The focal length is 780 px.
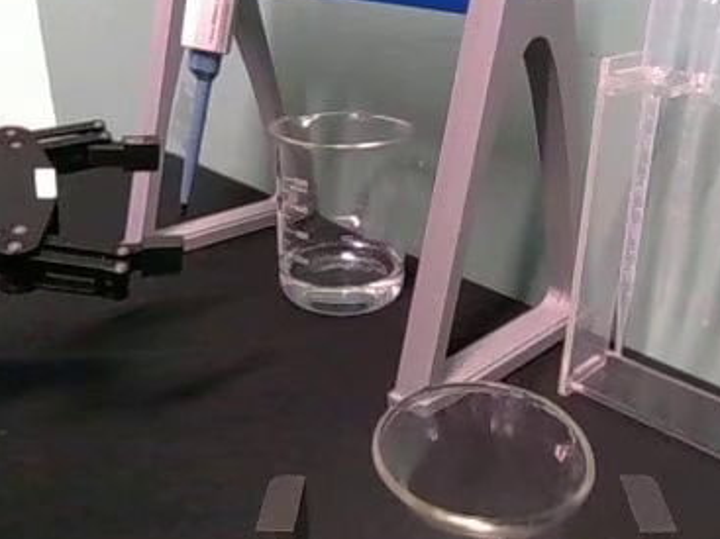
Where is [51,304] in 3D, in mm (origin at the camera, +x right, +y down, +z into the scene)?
(-203, 23, 530)

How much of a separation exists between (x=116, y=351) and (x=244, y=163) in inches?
12.52

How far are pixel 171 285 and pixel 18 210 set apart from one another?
0.698ft

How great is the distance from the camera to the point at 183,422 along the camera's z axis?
41.2 cm

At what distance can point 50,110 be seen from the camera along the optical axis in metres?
1.074

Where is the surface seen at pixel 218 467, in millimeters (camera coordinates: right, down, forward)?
(-67, 95, 380)

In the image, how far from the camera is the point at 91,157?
15.75 inches

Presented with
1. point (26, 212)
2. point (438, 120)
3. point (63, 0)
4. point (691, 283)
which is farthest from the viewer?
point (63, 0)

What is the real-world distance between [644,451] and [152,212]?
1.263 ft

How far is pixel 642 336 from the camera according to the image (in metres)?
0.466

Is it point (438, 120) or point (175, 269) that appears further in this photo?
point (438, 120)

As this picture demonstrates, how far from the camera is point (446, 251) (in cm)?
38.2

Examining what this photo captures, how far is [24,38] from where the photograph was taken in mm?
1019

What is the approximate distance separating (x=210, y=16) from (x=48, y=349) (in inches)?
8.85

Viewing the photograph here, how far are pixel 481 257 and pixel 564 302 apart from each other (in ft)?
0.273

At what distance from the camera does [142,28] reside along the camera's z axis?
2.724 feet

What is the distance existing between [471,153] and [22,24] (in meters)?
0.845

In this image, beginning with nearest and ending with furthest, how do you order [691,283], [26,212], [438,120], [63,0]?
[26,212], [691,283], [438,120], [63,0]

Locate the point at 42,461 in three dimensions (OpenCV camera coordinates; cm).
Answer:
(-15.2, 9.2, 38.6)

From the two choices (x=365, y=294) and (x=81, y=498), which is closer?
(x=81, y=498)

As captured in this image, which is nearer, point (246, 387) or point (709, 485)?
point (709, 485)

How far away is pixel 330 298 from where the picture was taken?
51.2 centimetres

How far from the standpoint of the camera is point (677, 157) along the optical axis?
0.404 meters
